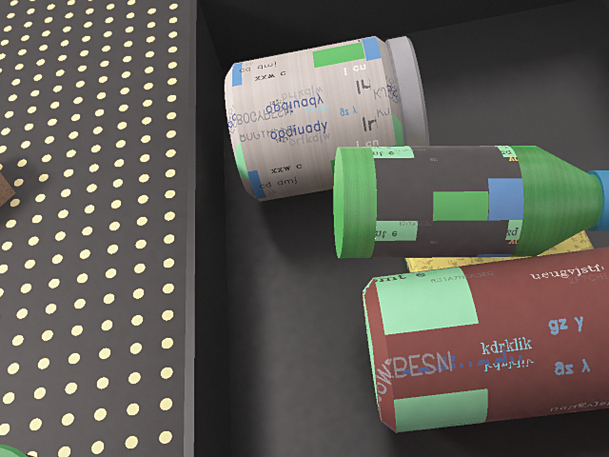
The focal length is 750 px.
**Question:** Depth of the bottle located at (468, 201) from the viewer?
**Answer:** 34.1cm

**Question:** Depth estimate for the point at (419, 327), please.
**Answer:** 33.1cm

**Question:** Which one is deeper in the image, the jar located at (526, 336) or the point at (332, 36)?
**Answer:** the point at (332, 36)

